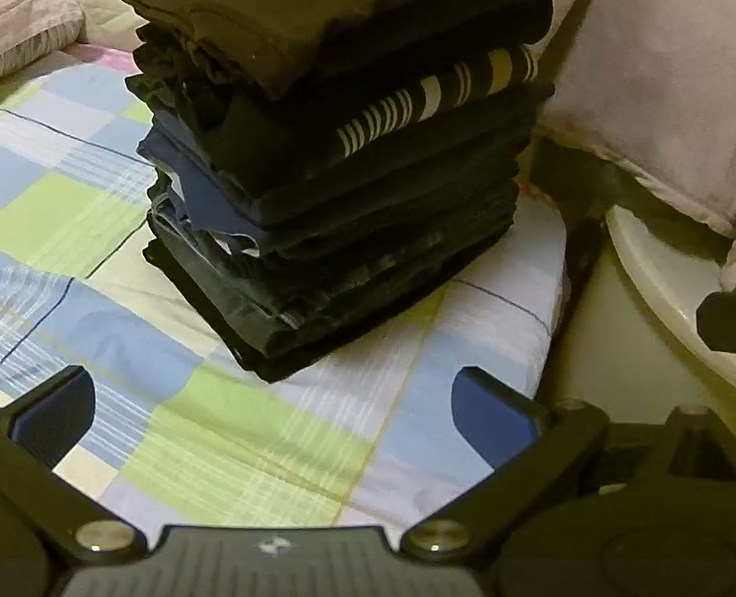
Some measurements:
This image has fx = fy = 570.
- Work out how far pixel (491, 348) is from the camera's viewpoint. (Unit: cm) Number only.
= 57
- Which is the far one, pixel (249, 295) or pixel (555, 192)?
= pixel (555, 192)
- depth of pixel (428, 269)
(Unit: cm) Number only.
= 57
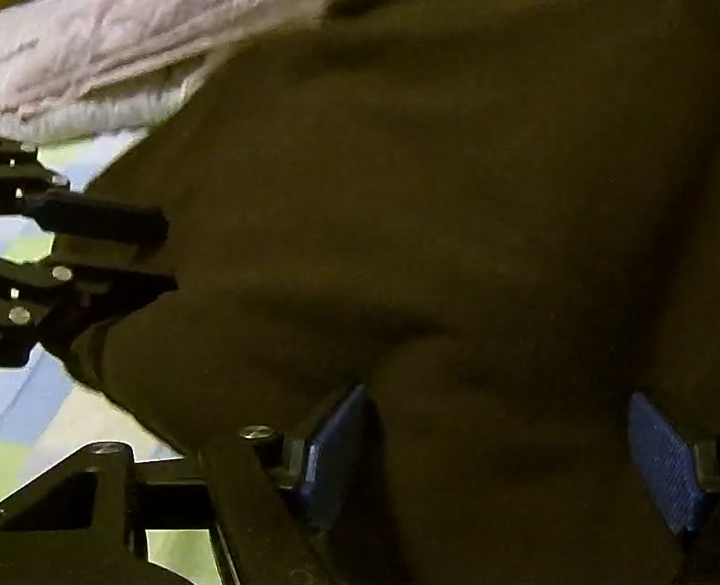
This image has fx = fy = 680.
- Work out how far pixel (74, 75) is from the camera's viewpoint. (Unit: cm) Number only.
= 107
- Which is the far one, pixel (21, 576) or pixel (115, 53)?
= pixel (115, 53)
- depth of pixel (6, 359)
(Unit: cm) Number only.
= 21
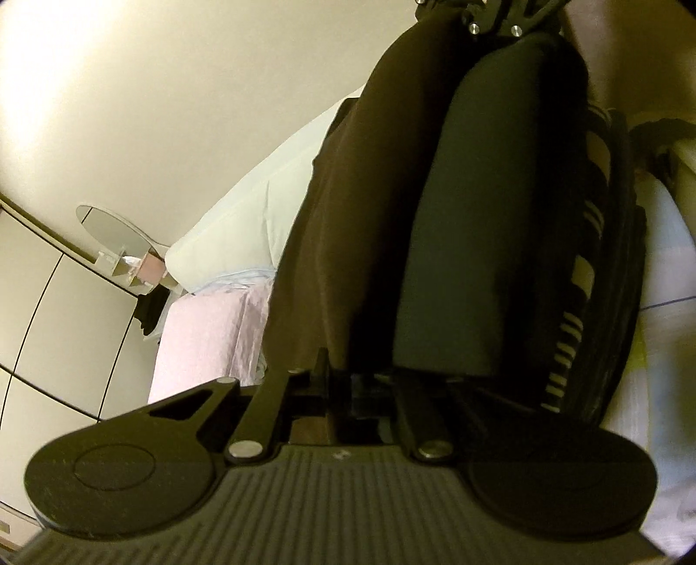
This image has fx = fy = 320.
- Work out how far pixel (113, 443) is from the camera's viewpoint. (Unit: cm) Number only.
= 5
- Which is the far one, pixel (366, 532) or pixel (406, 14)?
= pixel (406, 14)
- depth of pixel (133, 297)
(Unit: cm) Number only.
= 164
